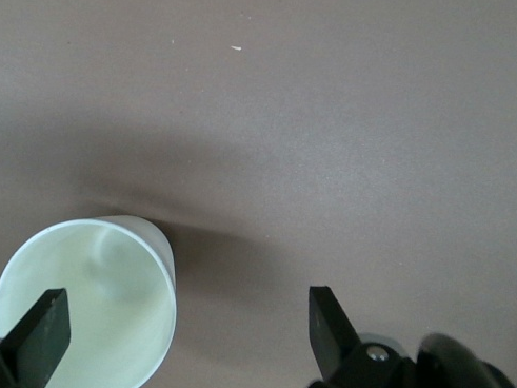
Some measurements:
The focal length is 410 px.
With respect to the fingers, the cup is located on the left.
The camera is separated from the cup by 25 centimetres.
